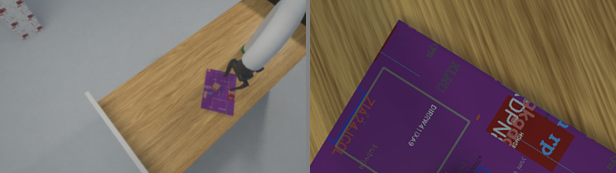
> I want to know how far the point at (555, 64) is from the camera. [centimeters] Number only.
27
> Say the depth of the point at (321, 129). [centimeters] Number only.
29
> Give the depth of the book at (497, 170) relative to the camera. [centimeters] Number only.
26
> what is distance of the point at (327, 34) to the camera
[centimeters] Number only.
30
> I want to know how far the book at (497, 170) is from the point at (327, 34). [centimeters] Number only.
18
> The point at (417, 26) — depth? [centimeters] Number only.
29
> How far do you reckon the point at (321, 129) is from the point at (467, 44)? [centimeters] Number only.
14
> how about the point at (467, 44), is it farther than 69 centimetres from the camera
No.
